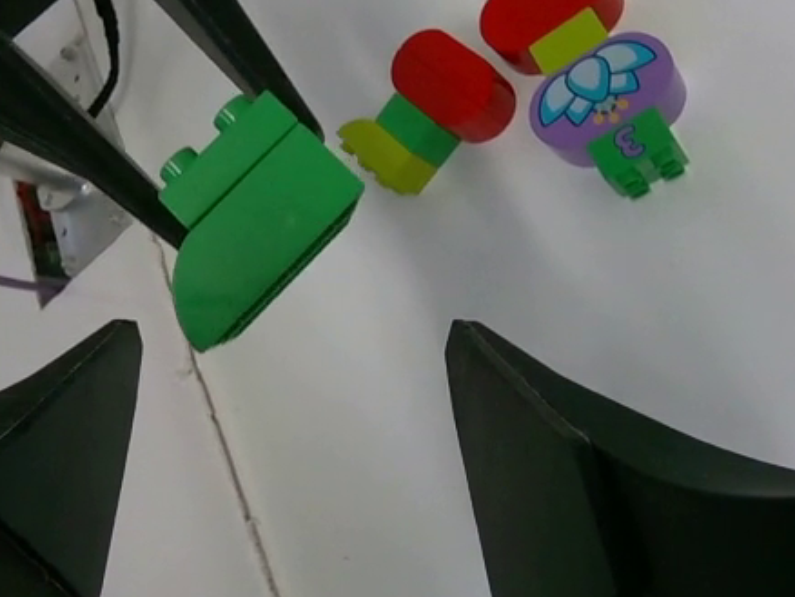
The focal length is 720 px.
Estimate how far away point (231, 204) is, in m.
0.144
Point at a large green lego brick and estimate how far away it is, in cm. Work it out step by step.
Pixel: (294, 202)
Opposite edges: (179, 319), (336, 158)
Size in the image = sqrt((336 - 179)**2 + (319 - 158)**2) = 225 px
Real size ~ 4.5 cm
Distance = focal length * real size / size in the image = 720 * 4.5 / 225 = 14.4 cm
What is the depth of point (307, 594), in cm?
38.1
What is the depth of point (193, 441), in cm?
44.7
